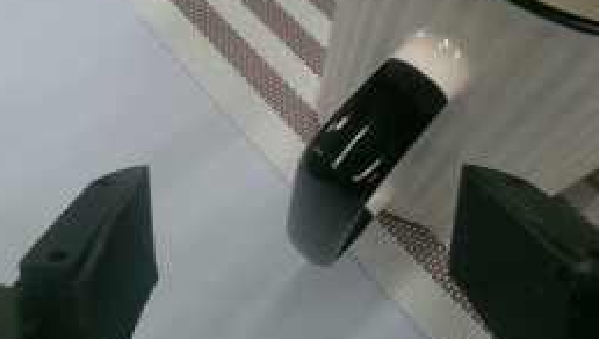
Find the depth of the black handle near (361, 163). It may not be in the frame, in which case answer unknown.
Answer:
It's about 8.6 centimeters away.
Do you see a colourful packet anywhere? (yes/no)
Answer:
No
